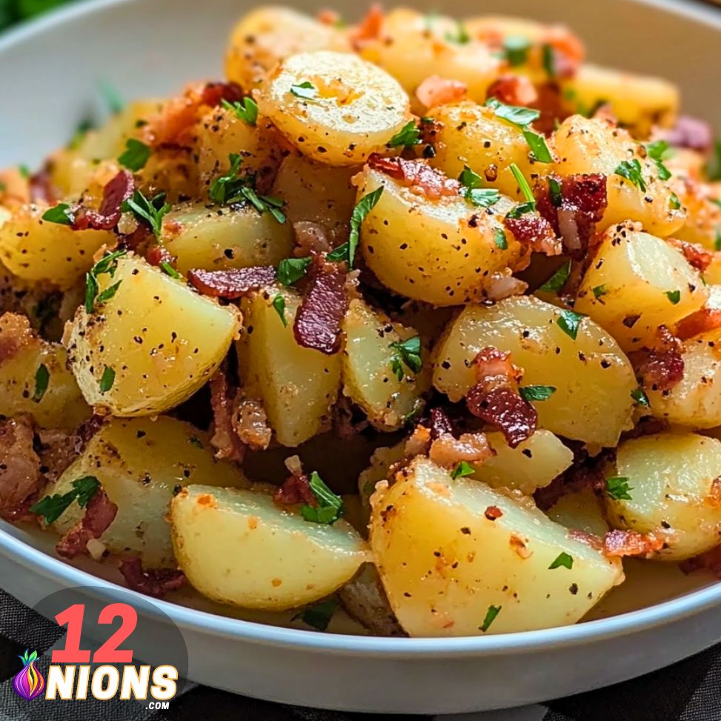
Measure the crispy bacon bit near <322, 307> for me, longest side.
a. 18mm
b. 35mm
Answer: a
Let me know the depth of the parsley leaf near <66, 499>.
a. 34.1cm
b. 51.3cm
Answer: a
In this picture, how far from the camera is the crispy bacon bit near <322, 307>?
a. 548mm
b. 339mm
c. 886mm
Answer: b
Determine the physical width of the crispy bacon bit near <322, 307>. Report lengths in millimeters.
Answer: 9mm.
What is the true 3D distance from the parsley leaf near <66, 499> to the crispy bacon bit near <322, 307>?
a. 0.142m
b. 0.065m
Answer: b
